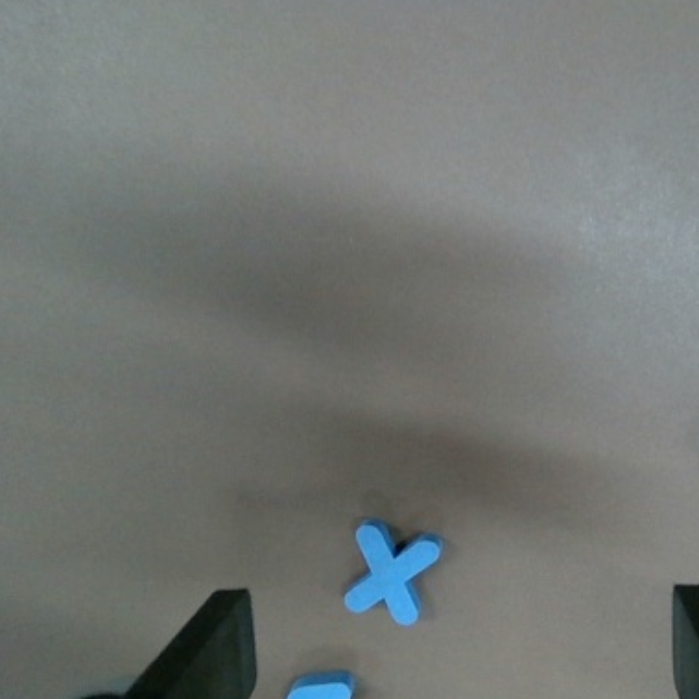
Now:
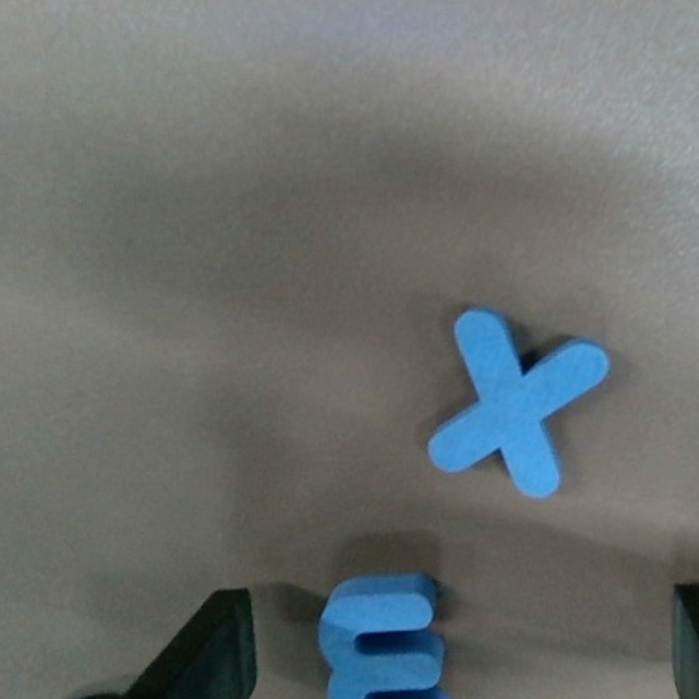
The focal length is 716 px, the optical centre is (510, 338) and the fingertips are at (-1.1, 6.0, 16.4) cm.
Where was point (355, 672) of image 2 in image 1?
out of view
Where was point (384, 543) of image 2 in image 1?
[322, 653]
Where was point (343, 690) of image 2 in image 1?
out of view
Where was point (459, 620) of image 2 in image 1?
out of view
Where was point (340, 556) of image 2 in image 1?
[297, 660]
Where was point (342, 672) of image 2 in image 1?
out of view
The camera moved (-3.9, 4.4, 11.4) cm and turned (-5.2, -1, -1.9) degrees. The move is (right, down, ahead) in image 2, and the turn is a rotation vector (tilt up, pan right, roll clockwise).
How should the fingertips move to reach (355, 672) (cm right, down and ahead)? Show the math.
Match in image 1: out of view, so can't triangulate
Depth: about 14.4 cm
Right of the camera = (x - centre x) * depth / focal length = (355 - 510) * 14.4 / 716 = -3.1 cm
Down from the camera = (y - centre y) * depth / focal length = (672 - 338) * 14.4 / 716 = 6.7 cm
From the fingertips = (right, down, depth) - fingertips = (-3.1, 6.7, 14.4) - (-1.1, 6.0, 16.4) = (-2.0, 0.7, -2.0) cm
Between the fingers? maybe
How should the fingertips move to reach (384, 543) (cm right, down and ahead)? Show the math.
Match in image 1: (322, 653)
Lens distortion: small
Without the rotation = (322, 653) rotated by (5.2, 1, 1.9) degrees = (333, 571)
Parallax in x = 333 - 384 = -51 px
Pixels from centre = 333 - 510 = -177 px
Depth = (focal length * move right - pixels from centre * move ahead) / parallax = (716 * (-3.9) - (-177) * 11.4) / (-51) = (-2792.4 - (-2017.8)) / (-51) = -774.6 / (-51) = 15.2 cm
Right of the camera = (x - centre x) * depth / focal length = (384 - 510) * 15.2 / 716 = -2.7 cm
Down from the camera = (y - centre y) * depth / focal length = (543 - 338) * 15.2 / 716 = 4.4 cm
From the fingertips = (right, down, depth) - fingertips = (-2.7, 4.4, 15.2) - (-1.1, 6.0, 16.4) = (-1.6, -1.6, -1.2) cm
Between the fingers? maybe
